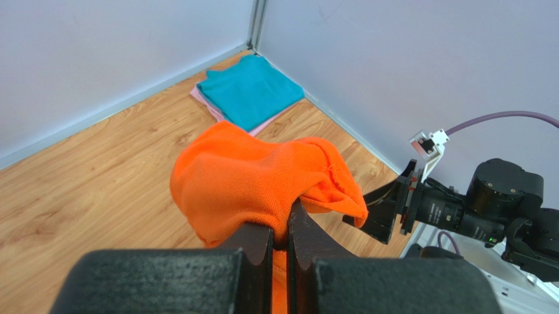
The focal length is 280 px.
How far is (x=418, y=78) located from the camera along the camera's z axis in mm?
638

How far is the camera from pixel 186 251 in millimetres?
33

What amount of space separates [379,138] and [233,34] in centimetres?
52.0

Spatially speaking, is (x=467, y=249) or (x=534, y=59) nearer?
(x=534, y=59)

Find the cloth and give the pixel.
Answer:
[249, 180]

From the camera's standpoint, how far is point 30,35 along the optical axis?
45.8 cm

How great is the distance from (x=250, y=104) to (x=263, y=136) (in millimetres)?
90

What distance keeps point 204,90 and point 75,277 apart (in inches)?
27.51

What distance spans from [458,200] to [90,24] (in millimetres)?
682

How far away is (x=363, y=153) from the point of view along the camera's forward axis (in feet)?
2.581

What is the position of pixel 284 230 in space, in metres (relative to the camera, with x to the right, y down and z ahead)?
(0.001, 0.023, 0.095)

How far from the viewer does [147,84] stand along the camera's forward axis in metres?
0.705

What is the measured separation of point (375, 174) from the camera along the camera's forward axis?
760mm

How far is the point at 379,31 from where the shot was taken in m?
0.644

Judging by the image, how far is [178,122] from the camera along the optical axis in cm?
69.1

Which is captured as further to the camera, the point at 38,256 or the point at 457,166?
the point at 457,166

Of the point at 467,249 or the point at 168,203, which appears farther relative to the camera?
the point at 467,249

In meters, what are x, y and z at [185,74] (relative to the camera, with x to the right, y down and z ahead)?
(-0.267, -0.234, 0.772)
